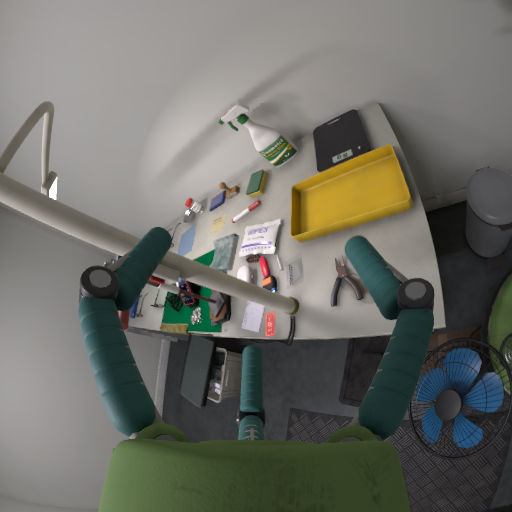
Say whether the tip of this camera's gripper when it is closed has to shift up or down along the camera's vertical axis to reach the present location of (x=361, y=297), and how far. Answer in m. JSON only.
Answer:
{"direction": "down", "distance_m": 0.063}

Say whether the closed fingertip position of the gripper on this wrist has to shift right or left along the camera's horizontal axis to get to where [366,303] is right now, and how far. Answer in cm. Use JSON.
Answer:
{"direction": "right", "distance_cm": 21.5}

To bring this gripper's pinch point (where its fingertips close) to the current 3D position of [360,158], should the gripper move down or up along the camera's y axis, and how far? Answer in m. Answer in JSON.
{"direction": "up", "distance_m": 0.256}

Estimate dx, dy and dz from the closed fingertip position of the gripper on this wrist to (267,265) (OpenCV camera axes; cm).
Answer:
(3.1, 0.9, 50.9)

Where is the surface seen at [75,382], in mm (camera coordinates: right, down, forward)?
(-1728, 1211, 1538)

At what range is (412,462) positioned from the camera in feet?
1.94

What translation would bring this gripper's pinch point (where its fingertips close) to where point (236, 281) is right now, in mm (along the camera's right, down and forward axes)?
(-35, 28, 284)

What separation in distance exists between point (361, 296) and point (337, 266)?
0.09 m

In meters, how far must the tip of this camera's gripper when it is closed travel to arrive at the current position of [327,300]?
0.39

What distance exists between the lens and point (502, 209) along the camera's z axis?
0.46m

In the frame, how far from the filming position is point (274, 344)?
1.44 meters

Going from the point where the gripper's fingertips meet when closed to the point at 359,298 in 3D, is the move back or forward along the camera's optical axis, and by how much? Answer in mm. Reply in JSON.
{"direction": "forward", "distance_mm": 292}

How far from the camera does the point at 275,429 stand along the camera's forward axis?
3.831ft

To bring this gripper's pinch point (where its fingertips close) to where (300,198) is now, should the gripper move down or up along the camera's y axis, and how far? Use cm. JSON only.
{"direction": "up", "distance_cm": 18.1}

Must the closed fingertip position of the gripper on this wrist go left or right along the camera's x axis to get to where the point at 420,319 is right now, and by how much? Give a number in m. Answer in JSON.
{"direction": "right", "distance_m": 0.051}

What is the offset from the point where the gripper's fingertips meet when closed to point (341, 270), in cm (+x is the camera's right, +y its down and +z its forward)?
(18.1, 1.3, 34.4)

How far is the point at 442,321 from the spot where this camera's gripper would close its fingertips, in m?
0.37

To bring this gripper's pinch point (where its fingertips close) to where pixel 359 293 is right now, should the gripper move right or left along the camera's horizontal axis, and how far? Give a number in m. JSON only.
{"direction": "right", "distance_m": 0.202}
